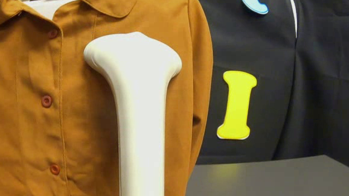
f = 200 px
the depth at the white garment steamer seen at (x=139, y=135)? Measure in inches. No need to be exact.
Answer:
5 in.
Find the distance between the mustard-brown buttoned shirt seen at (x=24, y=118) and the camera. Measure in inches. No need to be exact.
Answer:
Estimated at 7 in.
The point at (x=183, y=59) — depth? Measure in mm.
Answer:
About 242 mm from the camera.
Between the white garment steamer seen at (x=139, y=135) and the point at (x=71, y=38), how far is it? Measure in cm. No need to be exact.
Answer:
Roughly 17 cm.
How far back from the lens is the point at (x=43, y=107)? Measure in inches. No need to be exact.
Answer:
Around 8 in.
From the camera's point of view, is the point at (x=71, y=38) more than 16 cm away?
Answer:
yes
